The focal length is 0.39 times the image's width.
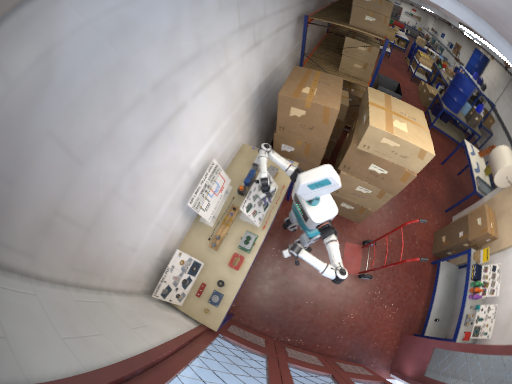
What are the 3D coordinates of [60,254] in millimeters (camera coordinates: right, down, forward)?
(-864, 276, 539)

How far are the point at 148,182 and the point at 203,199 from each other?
0.516 meters

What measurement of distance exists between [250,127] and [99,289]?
2026 millimetres

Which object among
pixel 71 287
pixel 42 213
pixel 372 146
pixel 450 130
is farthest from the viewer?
pixel 450 130

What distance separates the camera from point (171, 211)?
133.6 centimetres

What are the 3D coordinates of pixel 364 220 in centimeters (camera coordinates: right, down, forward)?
(153.8, 40.4, 250.7)

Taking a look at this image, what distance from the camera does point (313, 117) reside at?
1578mm

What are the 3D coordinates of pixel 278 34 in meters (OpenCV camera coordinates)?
(0.247, -1.727, 1.688)

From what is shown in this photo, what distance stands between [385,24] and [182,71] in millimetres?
2527

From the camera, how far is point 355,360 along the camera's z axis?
1637mm

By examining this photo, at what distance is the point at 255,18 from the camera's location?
118.9 cm

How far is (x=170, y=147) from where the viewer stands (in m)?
1.081

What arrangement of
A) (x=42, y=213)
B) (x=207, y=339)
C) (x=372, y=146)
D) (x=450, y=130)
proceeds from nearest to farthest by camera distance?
(x=42, y=213), (x=207, y=339), (x=372, y=146), (x=450, y=130)

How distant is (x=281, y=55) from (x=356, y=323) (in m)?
3.465

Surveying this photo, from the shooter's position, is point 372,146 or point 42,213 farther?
point 372,146

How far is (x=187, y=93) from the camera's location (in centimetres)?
100.9

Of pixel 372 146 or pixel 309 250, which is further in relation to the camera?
pixel 309 250

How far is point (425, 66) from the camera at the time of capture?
12.554 feet

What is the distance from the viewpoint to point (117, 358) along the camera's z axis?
411mm

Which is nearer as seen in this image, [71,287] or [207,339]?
[71,287]

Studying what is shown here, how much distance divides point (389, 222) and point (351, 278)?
3.437ft

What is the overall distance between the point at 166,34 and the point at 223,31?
19.44 inches

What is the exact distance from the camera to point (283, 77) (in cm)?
244.2
